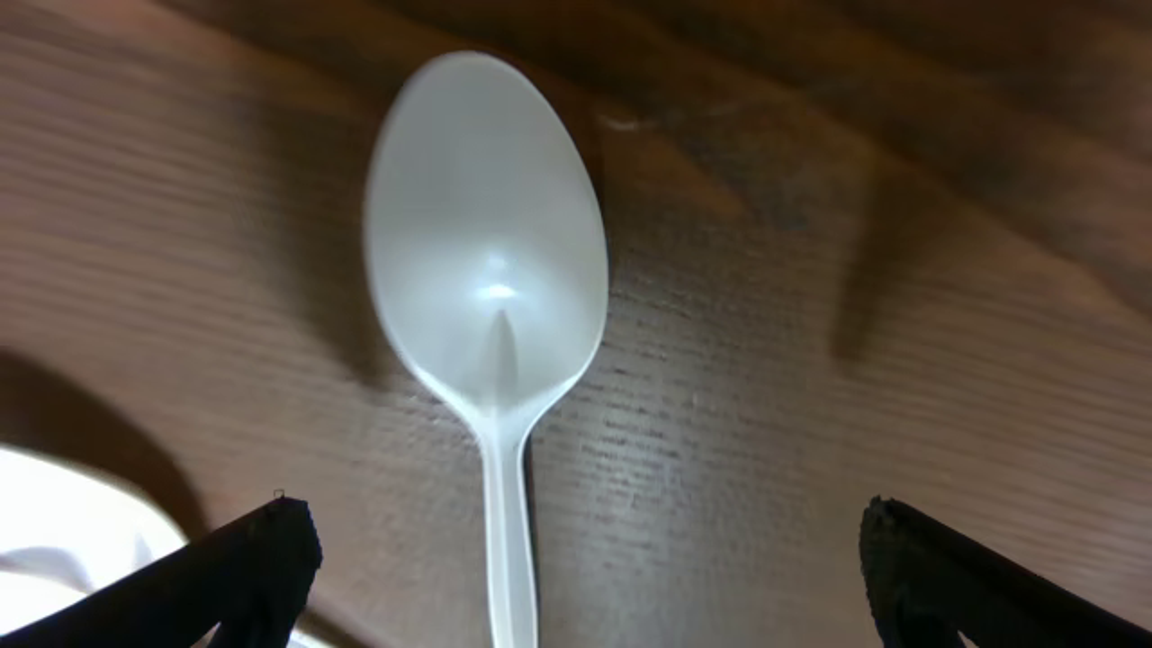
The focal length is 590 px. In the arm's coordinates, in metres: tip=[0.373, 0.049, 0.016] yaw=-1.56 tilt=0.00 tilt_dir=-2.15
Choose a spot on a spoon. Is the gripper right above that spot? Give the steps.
Spoon: at (486, 251)
Where the gripper would land: (576, 435)
Offset right in the picture ≈ -0.014 m
Offset up in the picture ≈ 0.042 m
Picture right, in the arm's axes = (cos(yaw), sin(yaw)) = (cos(-1.56), sin(-1.56)) = (0.011, -1.000)
Picture up, in the arm's axes = (-sin(yaw), cos(yaw)) = (1.000, 0.011)
Move = offset right · picture right + offset up · picture up = -0.014 · (0.011, -1.000) + 0.042 · (1.000, 0.011) = (0.042, 0.014) m
Target = tip + move = (0.373, 0.049) + (0.042, 0.014) = (0.415, 0.063) m
Length of the move = √(0.042² + 0.014²) = 0.044 m
Lined up (within 0.02 m)? 0.044 ≥ 0.02, so no
